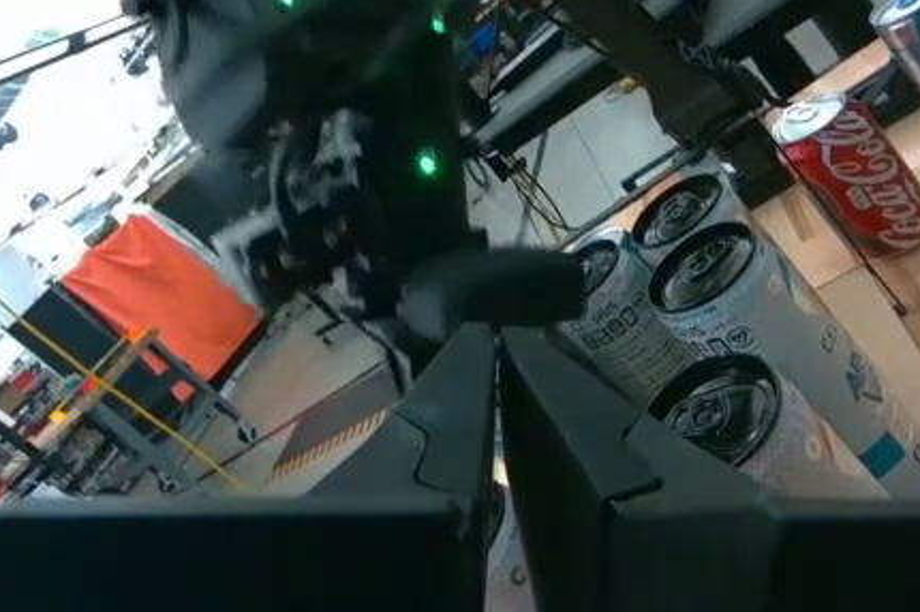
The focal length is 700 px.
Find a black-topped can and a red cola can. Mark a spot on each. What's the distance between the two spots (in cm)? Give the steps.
Black-topped can: pixel (737, 304), depth ≈ 28.3 cm
Red cola can: pixel (850, 165), depth ≈ 47.3 cm
Gap across the image ≈ 17.9 cm
Depth gap = 47.3 - 28.3 = 19.0 cm
Distance = √(gap across the image² + depth gap²) = √(17.9² + 19.0²) = 26.1 cm
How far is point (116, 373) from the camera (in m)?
4.322
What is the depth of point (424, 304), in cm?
24.9
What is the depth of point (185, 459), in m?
4.471
